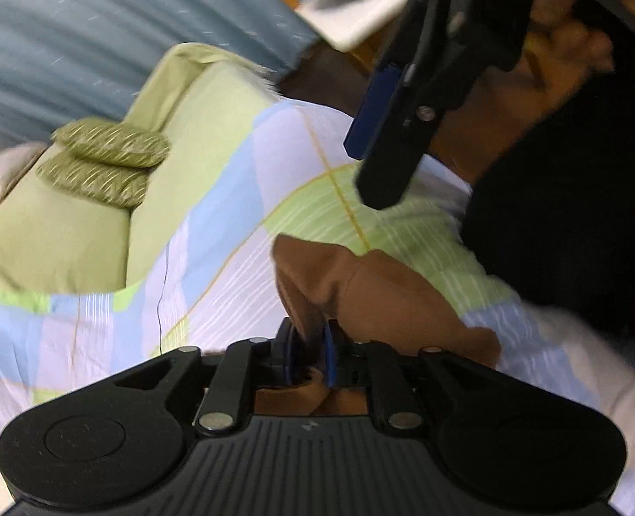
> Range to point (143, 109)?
~102.8 centimeters
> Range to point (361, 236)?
~20.7 centimeters
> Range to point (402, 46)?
~13.9 centimeters
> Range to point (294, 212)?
~24.9 centimeters
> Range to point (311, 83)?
~123.4 centimeters
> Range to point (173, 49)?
~95.2 centimeters
